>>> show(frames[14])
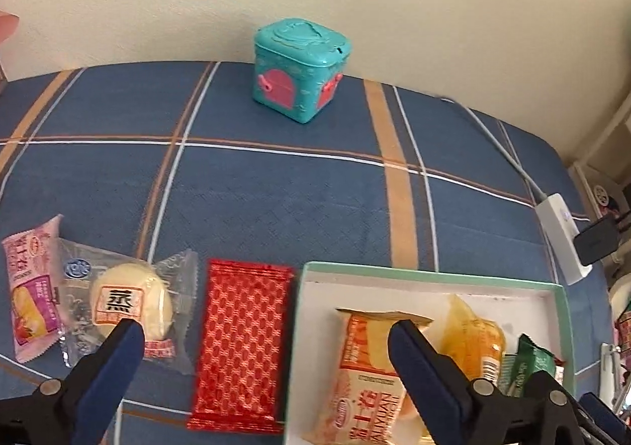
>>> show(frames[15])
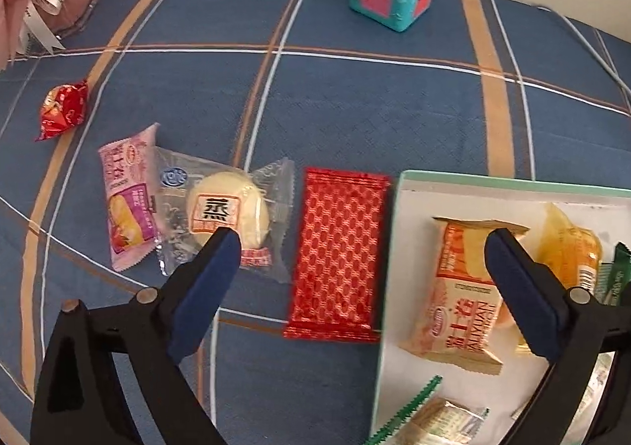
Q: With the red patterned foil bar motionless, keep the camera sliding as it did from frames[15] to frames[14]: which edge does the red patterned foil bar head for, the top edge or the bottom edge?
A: The bottom edge
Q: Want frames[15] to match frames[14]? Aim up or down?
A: Up
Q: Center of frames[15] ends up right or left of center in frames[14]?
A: Left
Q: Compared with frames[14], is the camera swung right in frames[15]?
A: No
